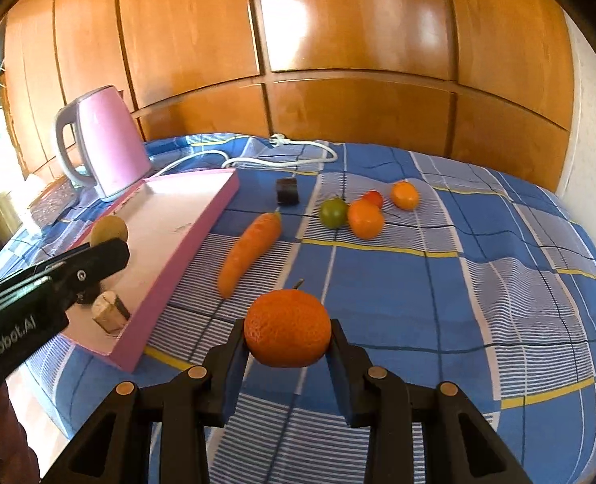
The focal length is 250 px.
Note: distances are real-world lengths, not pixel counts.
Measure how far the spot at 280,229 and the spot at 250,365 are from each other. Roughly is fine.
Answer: 0.14 m
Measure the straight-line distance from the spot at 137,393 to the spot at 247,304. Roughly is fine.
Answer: That's roughly 0.13 m.
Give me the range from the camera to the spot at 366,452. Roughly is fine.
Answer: 0.10 m.
